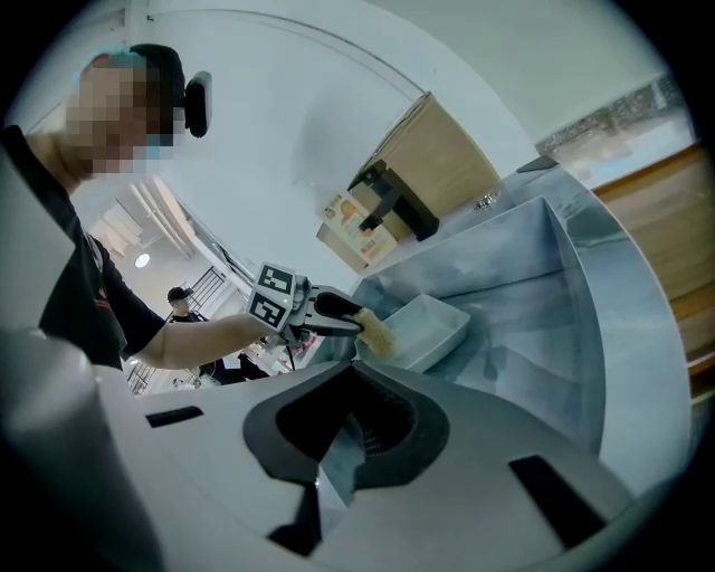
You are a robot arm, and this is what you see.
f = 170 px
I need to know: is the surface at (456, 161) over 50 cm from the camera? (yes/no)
No.
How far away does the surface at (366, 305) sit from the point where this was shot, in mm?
452 mm.
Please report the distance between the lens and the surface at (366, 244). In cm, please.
42.6 cm.
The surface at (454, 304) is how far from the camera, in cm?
31.9 cm.
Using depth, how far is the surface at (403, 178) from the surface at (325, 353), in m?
0.433 m.
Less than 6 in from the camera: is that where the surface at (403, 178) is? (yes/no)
No.
